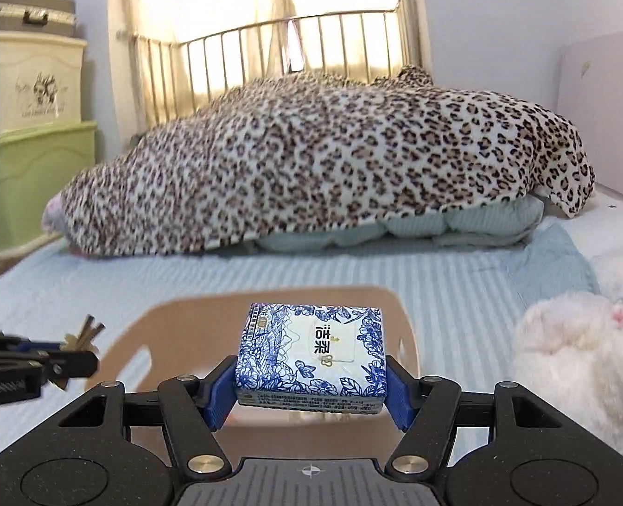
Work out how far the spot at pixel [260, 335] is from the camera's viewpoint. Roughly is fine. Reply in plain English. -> Close to 122 millimeters.
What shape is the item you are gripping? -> A rectangular block
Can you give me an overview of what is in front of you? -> I'm looking across a bed with a pale blue striped cover, with a leopard-print cloth draped over a heap of bedding towards the back. My gripper is holding a small patterned packet in front of a tan container, and something white and fluffy is at the right edge. Behind the bed are a metal-barred headboard, a bright curtained window and some stacked storage boxes on the left.
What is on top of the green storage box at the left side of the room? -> A cream-coloured storage box is on top of it.
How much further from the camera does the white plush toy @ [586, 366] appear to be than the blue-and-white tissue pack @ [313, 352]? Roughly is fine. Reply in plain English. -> By about 108 millimeters.
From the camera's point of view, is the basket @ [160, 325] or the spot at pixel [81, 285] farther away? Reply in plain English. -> The spot at pixel [81, 285] is more distant.
